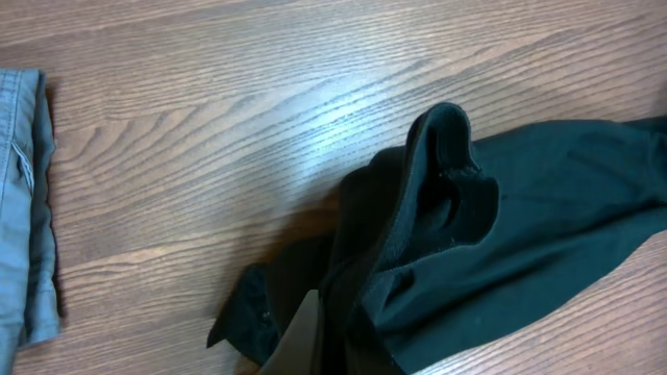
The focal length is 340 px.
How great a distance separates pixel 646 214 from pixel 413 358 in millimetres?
295

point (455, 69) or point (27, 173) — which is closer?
point (27, 173)

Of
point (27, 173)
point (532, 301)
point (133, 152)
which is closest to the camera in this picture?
point (27, 173)

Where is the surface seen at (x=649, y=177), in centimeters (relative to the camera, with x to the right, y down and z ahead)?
(33.7, -1.2, 35.8)

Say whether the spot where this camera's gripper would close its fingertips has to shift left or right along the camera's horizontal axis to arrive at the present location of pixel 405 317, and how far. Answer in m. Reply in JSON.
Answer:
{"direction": "right", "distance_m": 0.072}

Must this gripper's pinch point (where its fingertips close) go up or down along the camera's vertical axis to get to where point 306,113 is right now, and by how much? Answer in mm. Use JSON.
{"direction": "up", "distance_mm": 110}

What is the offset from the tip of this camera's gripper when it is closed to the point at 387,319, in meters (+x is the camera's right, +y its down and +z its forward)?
(0.052, 0.094, 0.234)

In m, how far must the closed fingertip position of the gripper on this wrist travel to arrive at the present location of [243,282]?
0.25

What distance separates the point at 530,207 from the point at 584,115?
130 mm

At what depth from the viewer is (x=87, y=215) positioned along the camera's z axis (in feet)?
1.04

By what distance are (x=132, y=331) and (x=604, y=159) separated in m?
0.51

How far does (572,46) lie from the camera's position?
14.72 inches

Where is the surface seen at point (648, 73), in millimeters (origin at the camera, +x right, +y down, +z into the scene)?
(361, -132, 385)

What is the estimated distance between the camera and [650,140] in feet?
1.19

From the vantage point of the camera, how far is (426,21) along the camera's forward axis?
354mm

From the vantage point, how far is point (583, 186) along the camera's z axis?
354 mm

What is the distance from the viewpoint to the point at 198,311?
1.083 feet

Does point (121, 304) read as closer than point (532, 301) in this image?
Yes

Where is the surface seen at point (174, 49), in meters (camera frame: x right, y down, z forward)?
(-0.155, -0.134, 0.324)

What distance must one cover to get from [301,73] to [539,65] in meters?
0.26

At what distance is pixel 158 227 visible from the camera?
0.33 m

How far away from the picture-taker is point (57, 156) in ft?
1.03

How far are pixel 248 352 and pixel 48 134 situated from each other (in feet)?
0.89

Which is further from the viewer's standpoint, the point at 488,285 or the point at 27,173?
the point at 488,285

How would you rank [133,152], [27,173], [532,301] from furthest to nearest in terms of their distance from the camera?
[532,301] → [133,152] → [27,173]

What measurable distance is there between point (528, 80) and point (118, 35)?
16.63 inches

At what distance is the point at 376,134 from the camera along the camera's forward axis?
0.35 m
